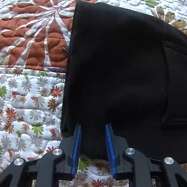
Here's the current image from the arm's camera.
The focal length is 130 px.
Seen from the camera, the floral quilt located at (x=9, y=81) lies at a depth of 5.2 inches.
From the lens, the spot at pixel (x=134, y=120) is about 4.7 inches away.
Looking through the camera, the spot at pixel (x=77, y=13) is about 4.2 inches away.
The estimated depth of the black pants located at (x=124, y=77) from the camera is 4.7 inches.
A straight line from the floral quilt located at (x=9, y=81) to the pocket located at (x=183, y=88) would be 8.2 inches long.
